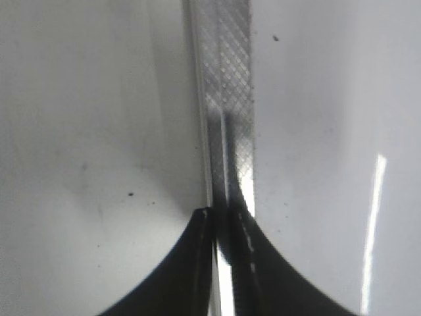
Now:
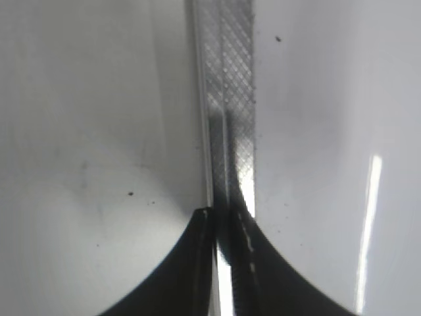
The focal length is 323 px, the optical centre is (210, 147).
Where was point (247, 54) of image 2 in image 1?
[244, 54]
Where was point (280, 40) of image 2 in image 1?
[278, 39]
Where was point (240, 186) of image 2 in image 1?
[240, 186]
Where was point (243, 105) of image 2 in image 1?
[241, 105]
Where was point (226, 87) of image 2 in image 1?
[224, 87]
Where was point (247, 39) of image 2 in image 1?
[244, 39]
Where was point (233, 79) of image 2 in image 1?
[231, 79]
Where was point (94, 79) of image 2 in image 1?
[93, 81]
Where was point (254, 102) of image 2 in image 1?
[252, 101]
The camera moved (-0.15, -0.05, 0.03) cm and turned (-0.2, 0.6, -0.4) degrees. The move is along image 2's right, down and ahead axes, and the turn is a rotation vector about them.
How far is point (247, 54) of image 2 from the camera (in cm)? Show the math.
Match in image 1: (244, 54)
Lens distortion: small
Corrected for the turn = (244, 54) rotated by (0.2, -0.6, 0.4) degrees = (241, 53)
Shift in x = 241 - 247 = -6 px, too small to triangulate
Depth ≈ 10.2 cm
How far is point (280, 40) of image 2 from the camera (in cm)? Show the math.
Match in image 1: (278, 39)
Lens distortion: small
Corrected for the turn = (278, 39) rotated by (0.2, -0.6, 0.4) degrees = (275, 38)
Shift in x = 275 - 280 = -5 px, too small to triangulate
Depth ≈ 10.5 cm
